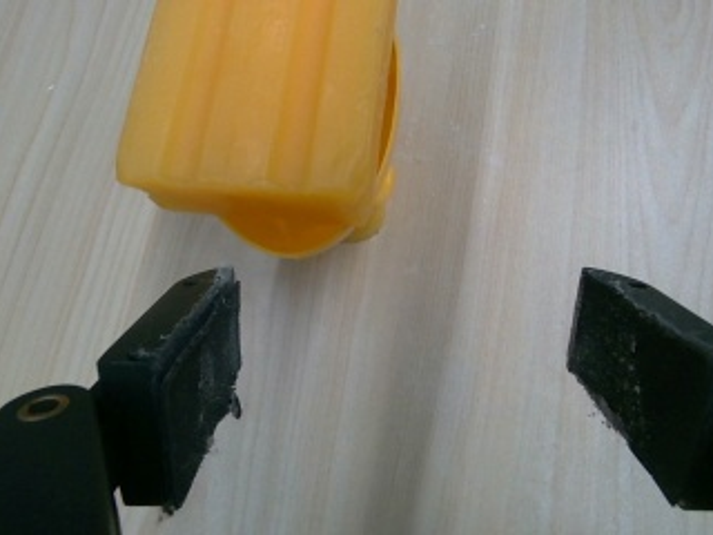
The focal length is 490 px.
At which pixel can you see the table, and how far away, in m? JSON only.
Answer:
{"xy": [613, 143], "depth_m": 0.204}

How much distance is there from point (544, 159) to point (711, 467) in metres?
0.161

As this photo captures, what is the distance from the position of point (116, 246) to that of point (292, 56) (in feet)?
0.460

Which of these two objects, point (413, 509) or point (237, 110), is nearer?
point (237, 110)

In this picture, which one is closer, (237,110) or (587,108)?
(237,110)

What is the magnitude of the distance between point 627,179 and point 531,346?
3.21 inches

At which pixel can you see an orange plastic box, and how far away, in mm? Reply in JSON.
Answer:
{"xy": [264, 105], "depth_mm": 131}

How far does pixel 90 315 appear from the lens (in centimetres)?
21.9

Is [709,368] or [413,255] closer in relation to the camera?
[709,368]

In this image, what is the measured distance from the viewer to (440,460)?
0.184 m

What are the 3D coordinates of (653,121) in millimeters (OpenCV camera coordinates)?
(127, -62, 203)

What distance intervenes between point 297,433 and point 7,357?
0.458 ft

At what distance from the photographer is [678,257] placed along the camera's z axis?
18.9 cm

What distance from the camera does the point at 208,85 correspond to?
0.135 m

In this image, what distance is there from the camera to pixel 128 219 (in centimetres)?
22.8

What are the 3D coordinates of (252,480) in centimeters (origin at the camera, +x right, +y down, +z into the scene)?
(-4.1, 8.4, 19.1)

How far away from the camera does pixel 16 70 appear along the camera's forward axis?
26.1 centimetres

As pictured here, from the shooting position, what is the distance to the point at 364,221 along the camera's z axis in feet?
0.492

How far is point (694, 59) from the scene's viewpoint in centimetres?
20.7
